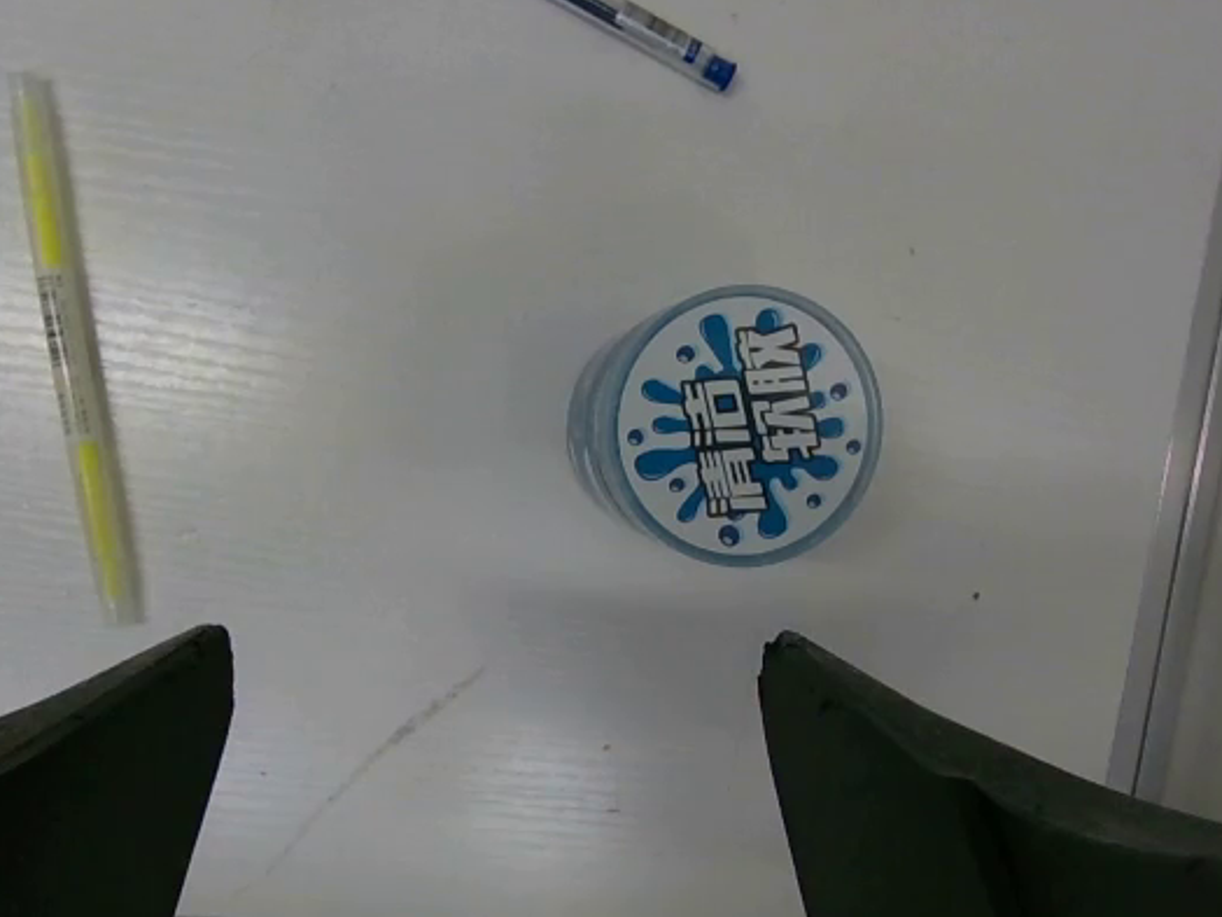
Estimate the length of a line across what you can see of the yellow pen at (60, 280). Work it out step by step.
Real size ≈ 15.3 cm
Endpoints: (25, 76), (119, 624)
Size in pixels = √((119 - 25)² + (624 - 76)²) = 556 px
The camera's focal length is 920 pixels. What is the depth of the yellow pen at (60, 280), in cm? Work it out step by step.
Distance from the camera = focal length · real size / size in pixels = 920 · 15.3 / 556 = 25.3 cm
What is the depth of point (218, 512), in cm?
26.4
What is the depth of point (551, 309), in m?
0.27
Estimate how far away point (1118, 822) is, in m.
0.07
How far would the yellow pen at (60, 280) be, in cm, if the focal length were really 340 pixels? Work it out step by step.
Distance from the camera = focal length · real size / size in pixels = 340 · 15.3 / 556 = 9.4 cm
